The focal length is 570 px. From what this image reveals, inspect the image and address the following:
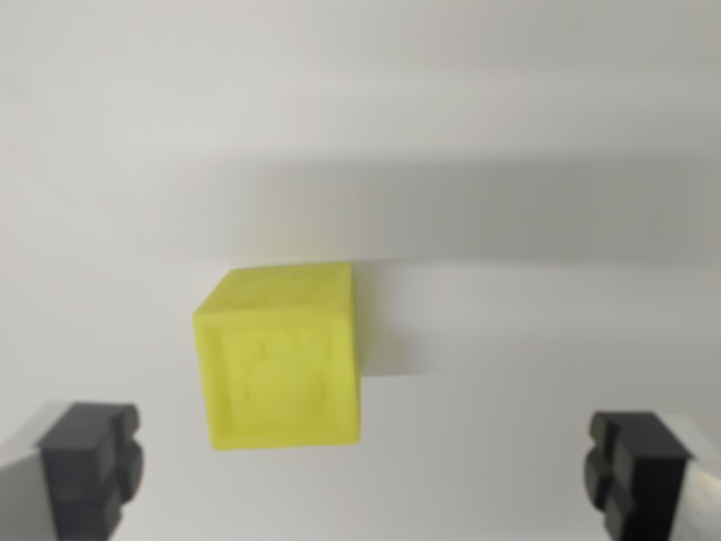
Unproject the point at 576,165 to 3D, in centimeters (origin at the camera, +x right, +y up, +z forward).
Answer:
(8.4, 4.3, 23.2)

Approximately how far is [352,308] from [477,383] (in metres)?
0.08

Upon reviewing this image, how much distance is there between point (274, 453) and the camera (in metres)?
0.27

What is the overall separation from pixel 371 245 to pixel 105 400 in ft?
0.46

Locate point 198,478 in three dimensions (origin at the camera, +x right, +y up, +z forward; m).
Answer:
(-0.081, -0.098, 0.273)

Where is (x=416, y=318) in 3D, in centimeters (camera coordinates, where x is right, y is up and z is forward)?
(2.1, -2.0, 25.0)

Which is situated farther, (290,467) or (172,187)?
(290,467)

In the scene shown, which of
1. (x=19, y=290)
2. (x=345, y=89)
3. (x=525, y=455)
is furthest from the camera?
(x=525, y=455)

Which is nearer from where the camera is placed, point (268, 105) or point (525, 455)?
point (268, 105)

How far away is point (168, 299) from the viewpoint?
0.814 ft

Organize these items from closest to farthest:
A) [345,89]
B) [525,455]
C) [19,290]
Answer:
1. [345,89]
2. [19,290]
3. [525,455]

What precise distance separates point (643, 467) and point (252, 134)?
0.19 m

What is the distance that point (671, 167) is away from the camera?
0.23 meters

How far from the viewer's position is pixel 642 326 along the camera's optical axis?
25.1 centimetres

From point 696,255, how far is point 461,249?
0.324ft

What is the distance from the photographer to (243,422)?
21.0 centimetres

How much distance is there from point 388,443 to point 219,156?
0.15 m

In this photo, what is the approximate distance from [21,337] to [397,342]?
0.542 ft

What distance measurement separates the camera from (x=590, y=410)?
262 millimetres

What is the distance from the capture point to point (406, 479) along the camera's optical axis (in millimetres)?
273

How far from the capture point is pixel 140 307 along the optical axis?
0.817 feet

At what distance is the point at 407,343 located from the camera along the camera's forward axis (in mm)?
253

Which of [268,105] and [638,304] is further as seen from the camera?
[638,304]
